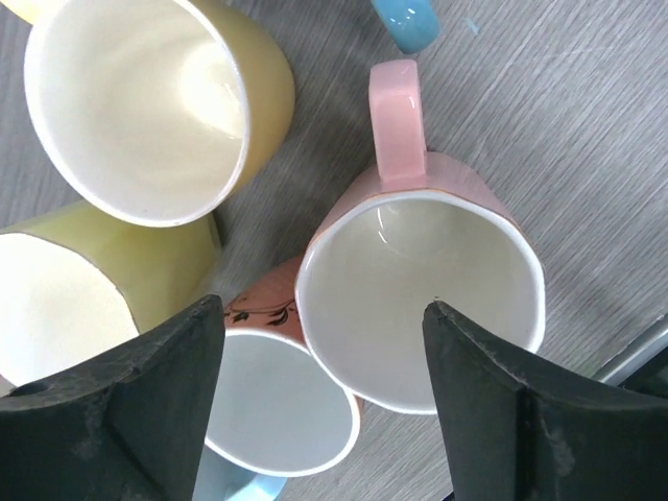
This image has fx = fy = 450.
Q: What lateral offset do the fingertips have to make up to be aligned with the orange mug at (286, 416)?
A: 18mm to the left
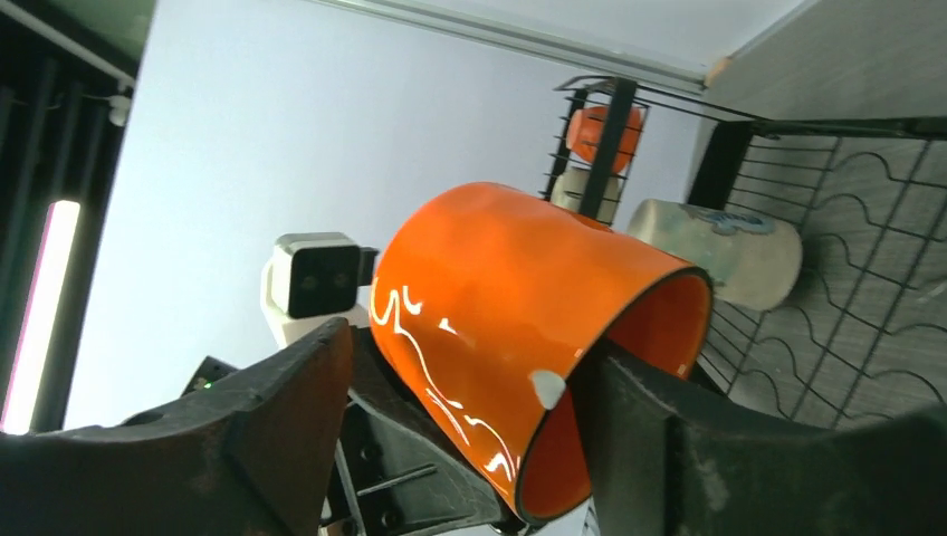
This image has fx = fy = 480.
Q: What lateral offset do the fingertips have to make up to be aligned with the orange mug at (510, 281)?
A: 14mm to the right
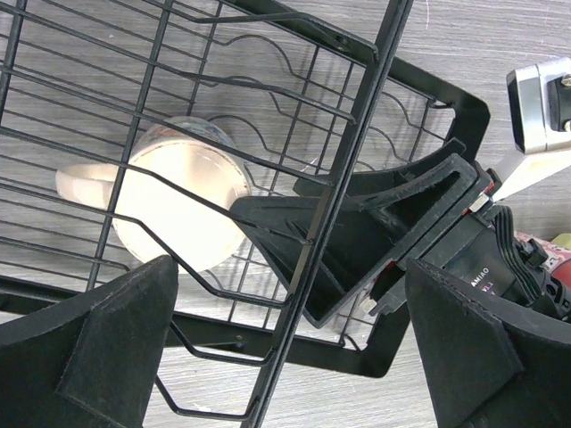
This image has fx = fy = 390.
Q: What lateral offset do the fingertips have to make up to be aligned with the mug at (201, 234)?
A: 50mm to the left
